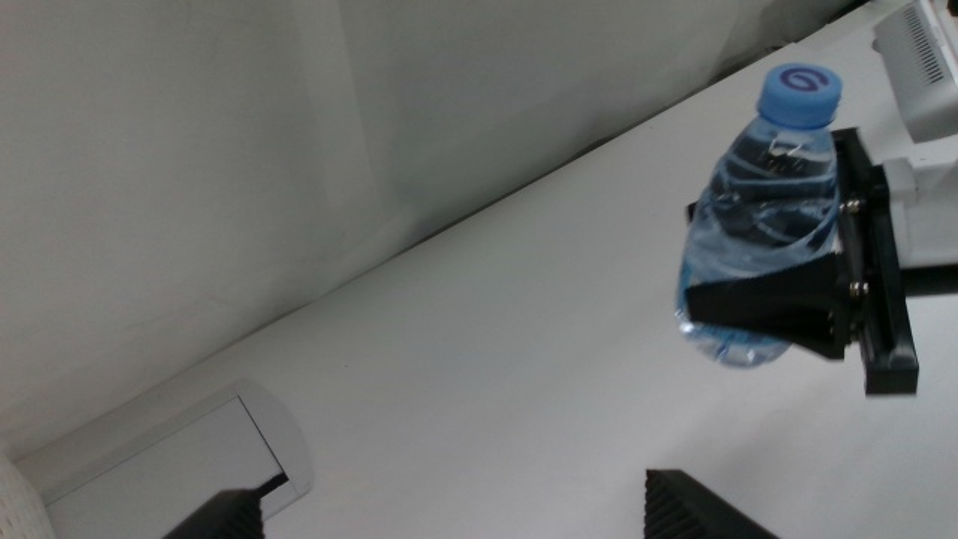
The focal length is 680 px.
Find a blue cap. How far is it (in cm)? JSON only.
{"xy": [800, 98], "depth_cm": 26.1}
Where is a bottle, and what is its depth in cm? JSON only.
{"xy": [767, 208], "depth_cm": 28.2}
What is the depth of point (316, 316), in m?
0.557
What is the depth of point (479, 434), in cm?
46.0
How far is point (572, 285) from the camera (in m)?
0.538
